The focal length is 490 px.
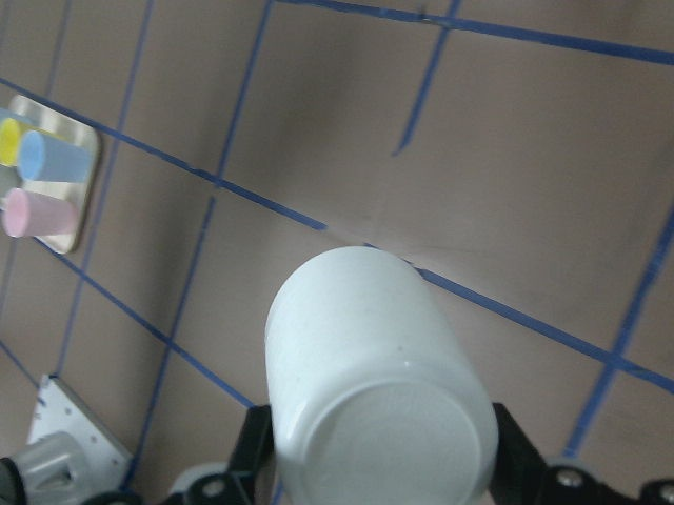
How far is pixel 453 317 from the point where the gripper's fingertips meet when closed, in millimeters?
322

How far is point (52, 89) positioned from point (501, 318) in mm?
863

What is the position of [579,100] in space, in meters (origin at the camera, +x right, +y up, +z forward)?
(0.203, 0.130, 0.410)

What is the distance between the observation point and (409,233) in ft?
1.616

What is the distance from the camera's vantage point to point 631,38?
39.0cm

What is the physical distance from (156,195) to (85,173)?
16.6 centimetres

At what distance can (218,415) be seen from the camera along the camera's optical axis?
630mm

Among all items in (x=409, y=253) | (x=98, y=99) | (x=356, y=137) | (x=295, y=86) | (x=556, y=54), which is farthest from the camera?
(x=98, y=99)

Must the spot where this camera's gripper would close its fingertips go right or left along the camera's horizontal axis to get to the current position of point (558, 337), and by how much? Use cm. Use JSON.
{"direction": "right", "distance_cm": 17.6}

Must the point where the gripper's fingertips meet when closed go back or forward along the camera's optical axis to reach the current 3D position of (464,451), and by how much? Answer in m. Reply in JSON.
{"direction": "back", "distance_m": 0.034}

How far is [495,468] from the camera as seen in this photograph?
13.5 centimetres

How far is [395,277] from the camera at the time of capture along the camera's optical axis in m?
0.170

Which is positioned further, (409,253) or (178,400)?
(178,400)

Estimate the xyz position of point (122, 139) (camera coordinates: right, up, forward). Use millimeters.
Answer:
(-334, 178, 756)

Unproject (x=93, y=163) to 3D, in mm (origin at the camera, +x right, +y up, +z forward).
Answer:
(-393, 146, 783)

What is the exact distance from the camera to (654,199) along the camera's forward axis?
0.381 metres

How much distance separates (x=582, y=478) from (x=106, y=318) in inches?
30.78

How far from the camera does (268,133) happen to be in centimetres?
59.8

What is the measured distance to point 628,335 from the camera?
38.9 cm

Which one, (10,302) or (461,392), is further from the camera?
(10,302)

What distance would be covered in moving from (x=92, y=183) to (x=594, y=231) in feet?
2.401

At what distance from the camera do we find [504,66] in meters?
0.444

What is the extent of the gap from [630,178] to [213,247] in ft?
1.557

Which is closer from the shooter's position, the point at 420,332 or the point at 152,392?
the point at 420,332

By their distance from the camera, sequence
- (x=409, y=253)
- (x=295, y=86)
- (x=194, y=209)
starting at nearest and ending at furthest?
(x=409, y=253), (x=295, y=86), (x=194, y=209)

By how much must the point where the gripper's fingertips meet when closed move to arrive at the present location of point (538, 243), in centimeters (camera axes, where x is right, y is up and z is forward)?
(16.2, 6.7, 26.6)

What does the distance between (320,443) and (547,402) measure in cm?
35.4
